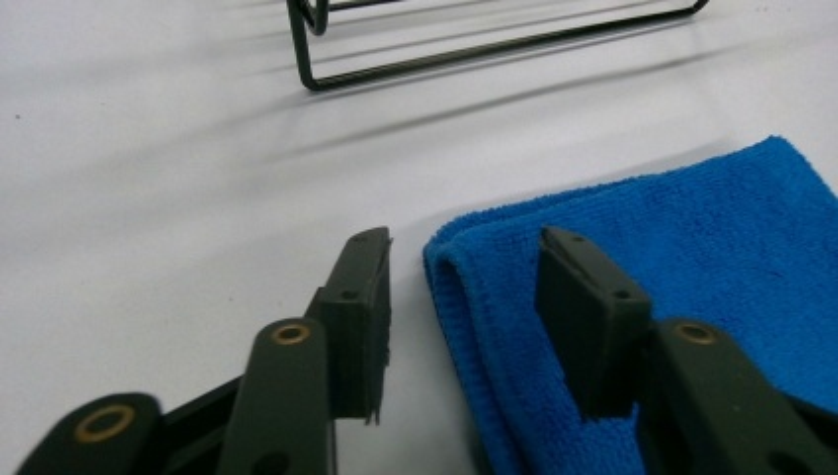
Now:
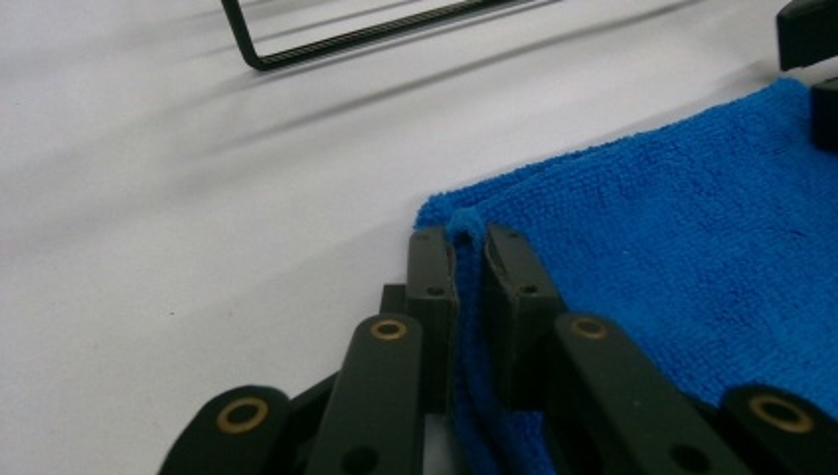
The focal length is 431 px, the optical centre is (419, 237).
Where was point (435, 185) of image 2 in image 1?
[461, 205]
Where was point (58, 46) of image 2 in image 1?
[139, 55]
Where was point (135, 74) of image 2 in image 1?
[204, 85]
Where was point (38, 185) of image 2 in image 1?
[119, 177]
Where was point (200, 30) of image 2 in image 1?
[262, 50]
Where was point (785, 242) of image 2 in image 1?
[761, 281]
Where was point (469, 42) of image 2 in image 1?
[498, 79]
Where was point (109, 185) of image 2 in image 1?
[180, 182]
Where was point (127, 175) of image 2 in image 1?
[195, 174]
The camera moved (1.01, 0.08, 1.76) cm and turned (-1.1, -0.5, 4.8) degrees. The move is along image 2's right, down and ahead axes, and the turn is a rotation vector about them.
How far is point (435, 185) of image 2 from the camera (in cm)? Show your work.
Match in image 1: (461, 205)
Lens distortion: small
Corrected for the turn = (461, 205) rotated by (1.1, 0.5, -4.8) degrees = (462, 193)
Parallax in x = 462 - 435 = 27 px
Pixels from centre = 462 - 419 = 43 px
Depth = (focal length * move right - pixels from centre * move ahead) / parallax = (431 * 1.01 - 43 * 1.76) / 27 = (435.31 - 75.68) / 27 = 359.63 / 27 = 13.3 cm
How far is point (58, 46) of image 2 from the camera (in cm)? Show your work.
Match in image 1: (139, 55)
Lens distortion: small
Corrected for the turn = (139, 55) rotated by (1.1, 0.5, -4.8) degrees = (128, 70)
Parallax in x = 128 - 58 = 70 px
Pixels from centre = 128 - 419 = -291 px
Depth = (focal length * move right - pixels from centre * move ahead) / parallax = (431 * 1.01 - (-291) * 1.76) / 70 = (435.31 - (-512.16)) / 70 = 947.47 / 70 = 13.5 cm
